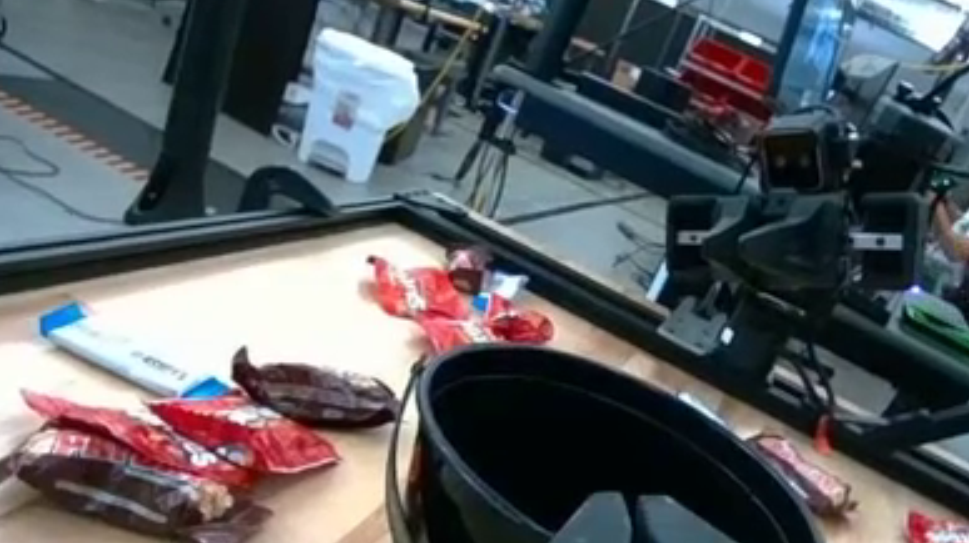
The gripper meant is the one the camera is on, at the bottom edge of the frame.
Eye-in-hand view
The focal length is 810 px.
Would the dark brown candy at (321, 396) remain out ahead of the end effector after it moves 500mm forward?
no
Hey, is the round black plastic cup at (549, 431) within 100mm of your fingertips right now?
no
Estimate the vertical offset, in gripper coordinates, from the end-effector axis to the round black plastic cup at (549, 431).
77mm down
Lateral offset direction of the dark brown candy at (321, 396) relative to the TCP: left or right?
left
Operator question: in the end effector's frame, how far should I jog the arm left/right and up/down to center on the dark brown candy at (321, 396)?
136mm left and 93mm down
